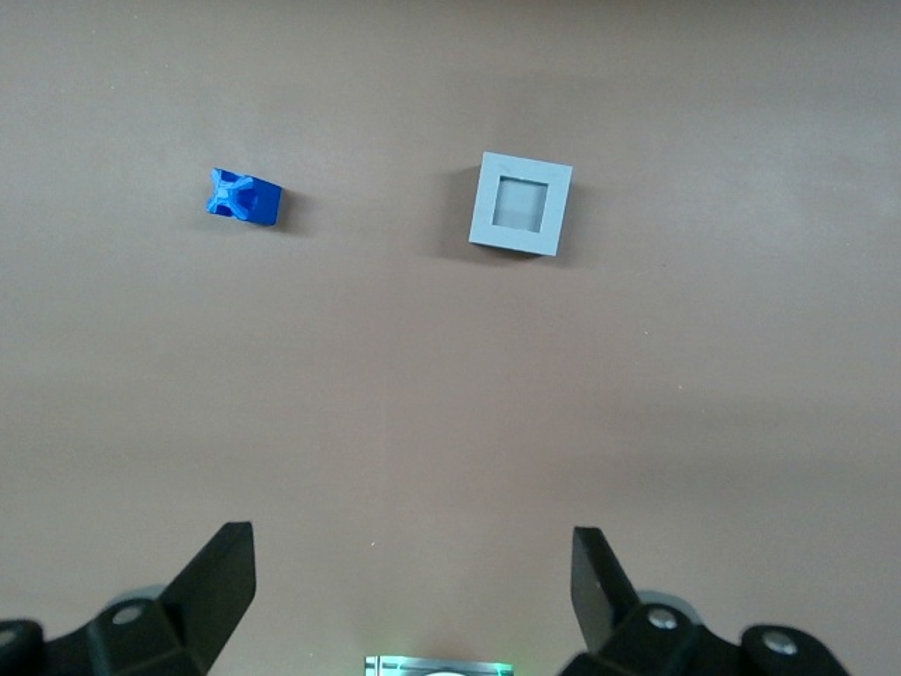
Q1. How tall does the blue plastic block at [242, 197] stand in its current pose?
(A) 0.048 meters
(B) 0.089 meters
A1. B

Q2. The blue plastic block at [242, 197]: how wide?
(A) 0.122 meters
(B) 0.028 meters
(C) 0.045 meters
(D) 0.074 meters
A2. C

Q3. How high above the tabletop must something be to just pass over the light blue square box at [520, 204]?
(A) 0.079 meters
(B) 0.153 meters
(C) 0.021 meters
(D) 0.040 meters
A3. A

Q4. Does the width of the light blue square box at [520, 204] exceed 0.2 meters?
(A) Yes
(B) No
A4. B

